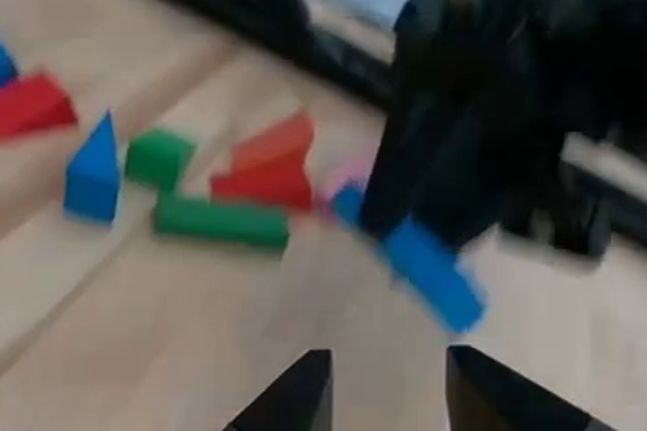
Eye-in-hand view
The camera is separated from the green block at (x=161, y=152) by 0.329 m.
For the green block at (x=161, y=152), the width is 0.032 m.
